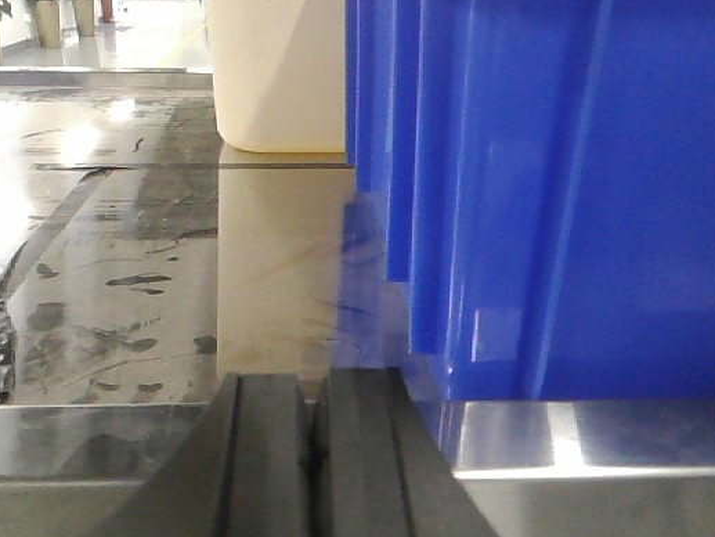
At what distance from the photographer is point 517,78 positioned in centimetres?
20.6

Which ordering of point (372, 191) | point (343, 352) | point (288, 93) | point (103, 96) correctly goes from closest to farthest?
point (343, 352)
point (372, 191)
point (288, 93)
point (103, 96)

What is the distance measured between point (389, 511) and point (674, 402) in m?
0.198

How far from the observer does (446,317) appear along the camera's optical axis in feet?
0.811

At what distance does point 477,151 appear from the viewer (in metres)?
0.217

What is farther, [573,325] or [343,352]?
[343,352]

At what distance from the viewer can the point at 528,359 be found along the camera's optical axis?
0.244 metres

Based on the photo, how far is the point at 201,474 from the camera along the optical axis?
0.084m

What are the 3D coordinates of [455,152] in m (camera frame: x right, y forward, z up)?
(0.032, 0.222, 0.037)

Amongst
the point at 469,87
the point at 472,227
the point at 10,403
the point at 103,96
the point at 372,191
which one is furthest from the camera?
the point at 103,96

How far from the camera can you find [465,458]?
8.45 inches

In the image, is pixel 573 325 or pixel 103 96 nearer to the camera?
pixel 573 325

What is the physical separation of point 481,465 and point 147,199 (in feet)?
1.095

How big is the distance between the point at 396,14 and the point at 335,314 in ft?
0.456

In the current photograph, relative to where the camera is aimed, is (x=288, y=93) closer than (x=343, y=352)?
No

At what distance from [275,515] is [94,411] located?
0.541 ft

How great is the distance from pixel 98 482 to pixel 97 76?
77.1 centimetres

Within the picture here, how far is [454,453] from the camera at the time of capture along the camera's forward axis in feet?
0.710

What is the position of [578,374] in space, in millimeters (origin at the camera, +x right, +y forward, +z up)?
(77, 247, -37)

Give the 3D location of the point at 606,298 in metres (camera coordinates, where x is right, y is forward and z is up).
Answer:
(0.083, 0.237, -0.010)

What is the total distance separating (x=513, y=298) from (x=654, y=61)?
0.084m

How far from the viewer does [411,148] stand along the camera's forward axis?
0.933 ft

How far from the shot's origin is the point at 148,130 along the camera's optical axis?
64.8 centimetres
